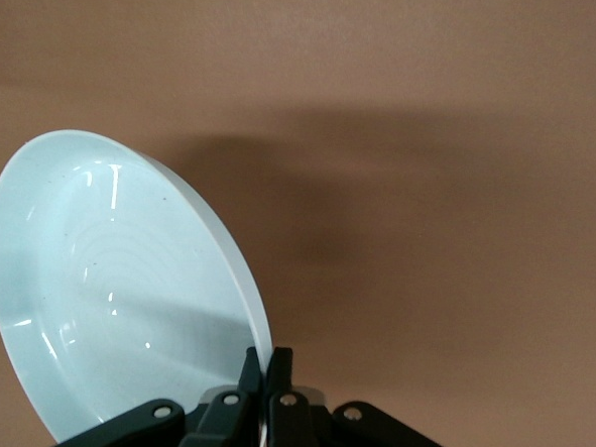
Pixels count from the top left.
Operator: Locate the plate with one point. Answer in JSON.
Robot: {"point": [105, 291]}
